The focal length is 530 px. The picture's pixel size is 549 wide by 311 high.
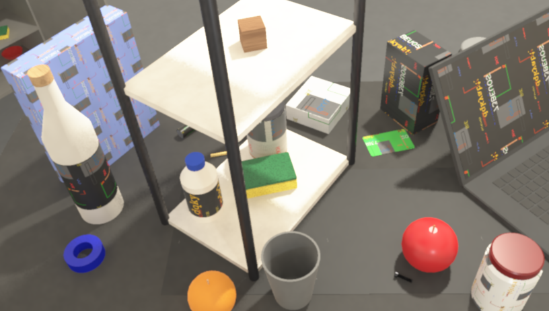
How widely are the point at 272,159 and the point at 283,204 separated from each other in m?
0.09

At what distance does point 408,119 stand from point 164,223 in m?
0.49

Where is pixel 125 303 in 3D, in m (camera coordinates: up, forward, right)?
(-0.227, 0.811, -0.228)

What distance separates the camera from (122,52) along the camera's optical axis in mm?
932

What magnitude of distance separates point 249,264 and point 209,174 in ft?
0.51

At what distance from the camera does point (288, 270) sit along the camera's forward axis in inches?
31.96

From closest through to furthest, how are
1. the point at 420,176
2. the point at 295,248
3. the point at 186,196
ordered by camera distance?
the point at 295,248 < the point at 186,196 < the point at 420,176

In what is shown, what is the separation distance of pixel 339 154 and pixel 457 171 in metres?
0.21

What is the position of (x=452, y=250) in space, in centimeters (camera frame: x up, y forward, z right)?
(-13.8, 77.2, 25.9)

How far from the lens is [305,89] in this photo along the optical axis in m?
1.08

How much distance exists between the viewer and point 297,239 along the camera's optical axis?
0.77 m

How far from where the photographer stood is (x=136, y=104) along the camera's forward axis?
1012mm

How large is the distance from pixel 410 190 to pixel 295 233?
0.28m

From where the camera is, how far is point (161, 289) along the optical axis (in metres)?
0.82

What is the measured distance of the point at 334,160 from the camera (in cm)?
97.8

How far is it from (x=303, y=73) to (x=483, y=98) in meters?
0.38

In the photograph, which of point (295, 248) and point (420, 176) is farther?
point (420, 176)

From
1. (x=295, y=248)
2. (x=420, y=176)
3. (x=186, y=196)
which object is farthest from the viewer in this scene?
(x=420, y=176)

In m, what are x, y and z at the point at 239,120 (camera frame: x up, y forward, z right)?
(0.043, 0.643, -0.043)

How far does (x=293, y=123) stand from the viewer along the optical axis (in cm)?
107.0

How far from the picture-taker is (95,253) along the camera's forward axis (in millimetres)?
856

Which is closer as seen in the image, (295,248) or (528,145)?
(295,248)
